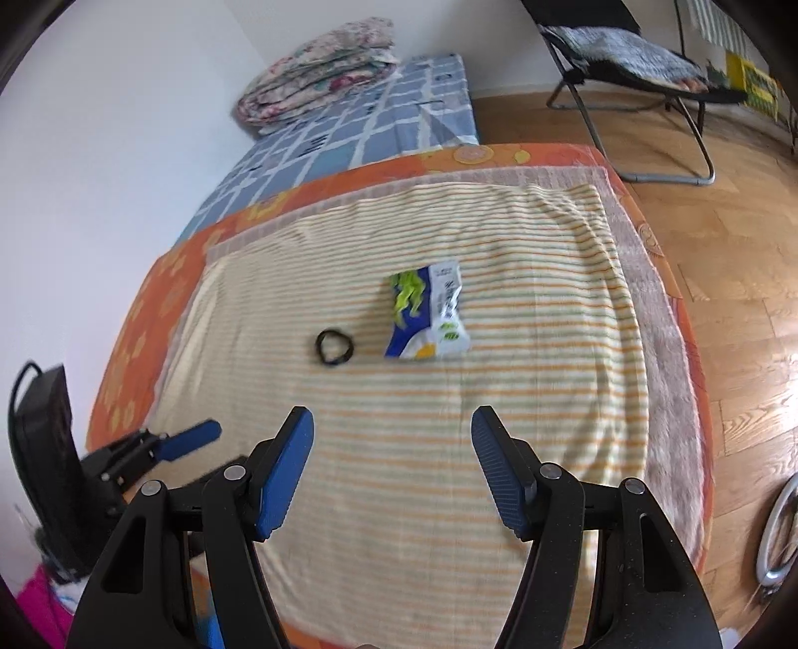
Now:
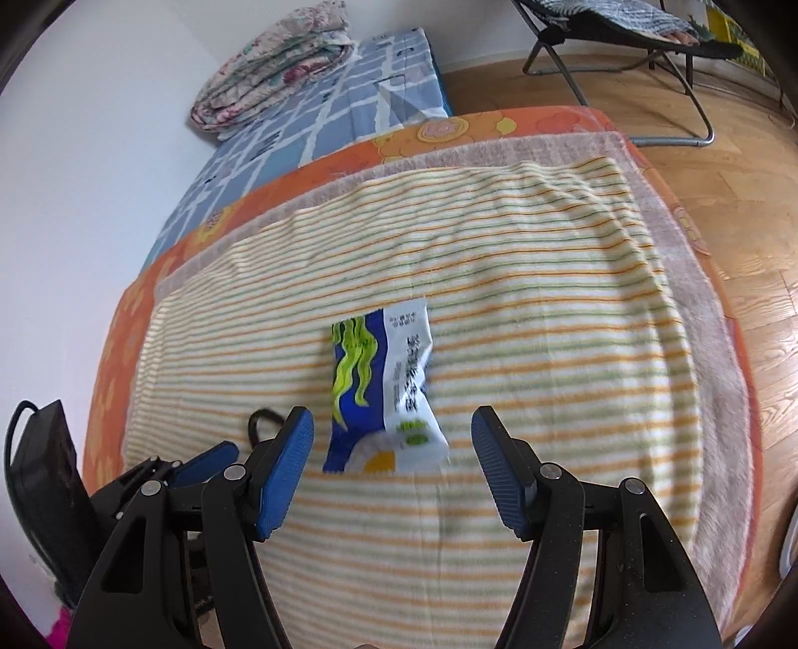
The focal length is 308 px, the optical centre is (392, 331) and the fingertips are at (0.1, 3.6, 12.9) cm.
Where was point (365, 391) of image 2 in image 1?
[417, 307]
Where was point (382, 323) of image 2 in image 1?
[428, 274]
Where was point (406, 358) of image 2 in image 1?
[445, 292]
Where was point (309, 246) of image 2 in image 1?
[370, 225]
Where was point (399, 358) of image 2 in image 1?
[440, 291]
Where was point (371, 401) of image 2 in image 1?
[422, 313]
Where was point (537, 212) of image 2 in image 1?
[535, 217]
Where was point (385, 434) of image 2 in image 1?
[430, 331]
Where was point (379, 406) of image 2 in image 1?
[427, 315]
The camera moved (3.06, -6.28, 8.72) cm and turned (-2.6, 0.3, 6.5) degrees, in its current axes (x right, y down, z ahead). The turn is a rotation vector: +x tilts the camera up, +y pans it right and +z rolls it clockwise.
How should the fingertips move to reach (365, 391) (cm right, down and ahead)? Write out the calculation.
Match in image 1: (417, 307)
Lens distortion: small
With the camera's turn undone = (417, 307) rotated by (2.6, -0.3, -6.5) degrees = (412, 290)
Shift in y = 290 - 391 = -101 px
Pixels from centre = 290 - 331 = -41 px
Depth = (focal length · move down - pixels from centre · move ahead) / shift = (308 · (-6.28) - (-41) · 8.72) / (-101) = (-1934.24 - (-357.52)) / (-101) = -1576.72 / (-101) = 15.6 cm
Right of the camera = (x - centre x) · depth / focal length = (365 - 392) · 15.6 / 308 = -1.4 cm
Down from the camera = (y - centre y) · depth / focal length = (391 - 331) · 15.6 / 308 = 3.0 cm
From the fingertips = (right, down, depth) - fingertips = (-1.4, 3.0, 15.6) - (0.1, 3.6, 12.9) = (-1.5, -0.6, 2.7) cm
Is that point where the fingertips would close? no
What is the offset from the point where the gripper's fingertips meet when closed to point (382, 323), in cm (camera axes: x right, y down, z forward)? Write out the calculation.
Match in image 1: (428, 274)
Lens distortion: small
With the camera's turn undone = (428, 274) rotated by (2.6, -0.3, -6.5) degrees = (419, 256)
Shift in y = 256 - 323 = -67 px
Pixels from centre = 256 - 331 = -75 px
Depth = (focal length · move down - pixels from centre · move ahead) / shift = (308 · (-6.28) - (-75) · 8.72) / (-67) = (-1934.24 - (-654)) / (-67) = -1280.24 / (-67) = 19.1 cm
Right of the camera = (x - centre x) · depth / focal length = (382 - 392) · 19.1 / 308 = -0.6 cm
Down from the camera = (y - centre y) · depth / focal length = (323 - 331) · 19.1 / 308 = -0.5 cm
From the fingertips = (right, down, depth) - fingertips = (-0.6, -0.5, 19.1) - (0.1, 3.6, 12.9) = (-0.7, -4.1, 6.2) cm
Is that point where the fingertips would close? no
